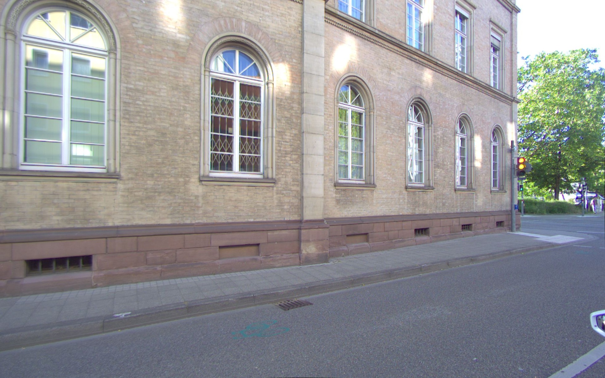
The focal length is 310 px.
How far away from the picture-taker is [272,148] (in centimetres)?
663

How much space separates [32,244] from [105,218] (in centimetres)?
98

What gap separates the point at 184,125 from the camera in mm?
5785

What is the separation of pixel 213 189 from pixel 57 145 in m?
2.56

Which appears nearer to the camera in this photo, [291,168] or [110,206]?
[110,206]

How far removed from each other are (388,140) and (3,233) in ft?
28.1

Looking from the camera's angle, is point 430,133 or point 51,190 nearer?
point 51,190

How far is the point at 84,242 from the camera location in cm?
502

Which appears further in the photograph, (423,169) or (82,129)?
(423,169)

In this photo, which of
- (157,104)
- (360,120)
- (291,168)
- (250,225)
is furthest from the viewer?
(360,120)

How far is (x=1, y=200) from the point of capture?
459 centimetres

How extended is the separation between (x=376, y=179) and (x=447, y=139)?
4.14 m

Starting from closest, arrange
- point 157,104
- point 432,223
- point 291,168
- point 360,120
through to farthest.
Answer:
point 157,104
point 291,168
point 360,120
point 432,223

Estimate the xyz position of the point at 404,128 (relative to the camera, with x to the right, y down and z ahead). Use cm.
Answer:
(309, -187, 961)

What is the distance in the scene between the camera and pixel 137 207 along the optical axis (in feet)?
17.8

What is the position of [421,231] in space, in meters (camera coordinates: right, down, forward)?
(3.86, 1.30, 10.27)

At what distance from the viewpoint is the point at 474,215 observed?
12284mm

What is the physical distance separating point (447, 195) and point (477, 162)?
8.93ft

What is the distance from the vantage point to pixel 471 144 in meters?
12.4

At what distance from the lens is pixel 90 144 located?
572 cm

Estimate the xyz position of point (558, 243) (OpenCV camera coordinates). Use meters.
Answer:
(8.62, 1.72, 10.54)

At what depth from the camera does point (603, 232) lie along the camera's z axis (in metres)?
13.3

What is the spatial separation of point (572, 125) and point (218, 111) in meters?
32.6
